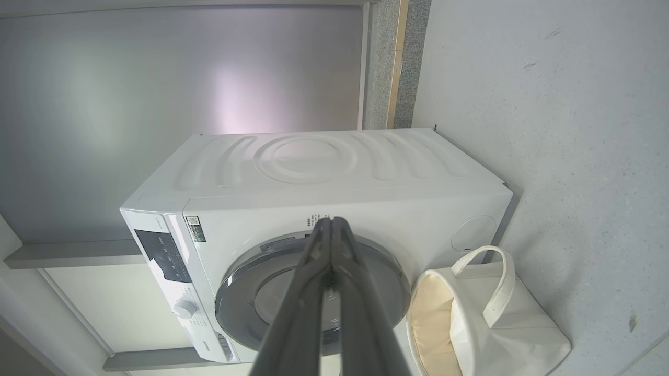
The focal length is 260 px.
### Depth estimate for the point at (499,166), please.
approx. 62.0 centimeters

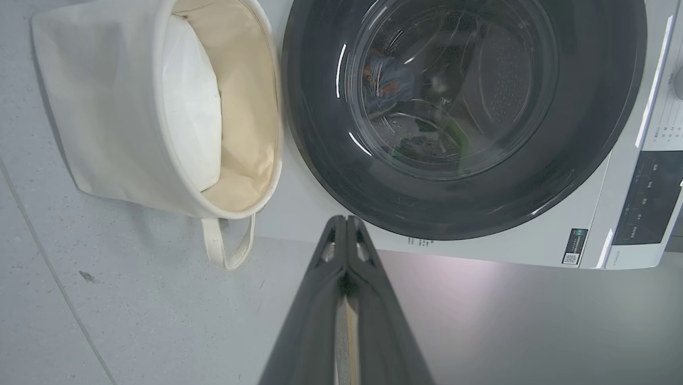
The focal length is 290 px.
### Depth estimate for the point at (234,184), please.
approx. 39.7 centimeters

